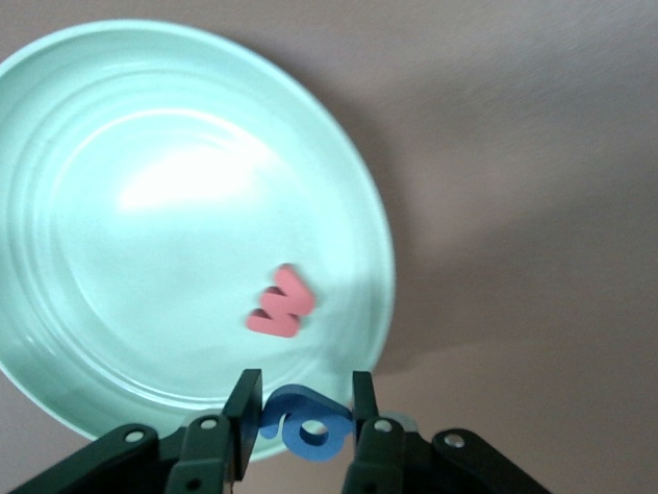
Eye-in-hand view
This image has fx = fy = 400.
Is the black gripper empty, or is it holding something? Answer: Holding something
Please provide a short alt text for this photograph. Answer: A black gripper holds a blue curved piece beside a mint-green plate with a pinkish-red piece on it.
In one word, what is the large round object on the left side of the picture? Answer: Plate
How far is the spot at x=158, y=16 from me, looking through this camera? Measure in cm. Answer: 17.0 centimeters
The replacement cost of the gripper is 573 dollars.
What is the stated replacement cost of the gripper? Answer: The stated replacement cost of the gripper is 573 dollars.
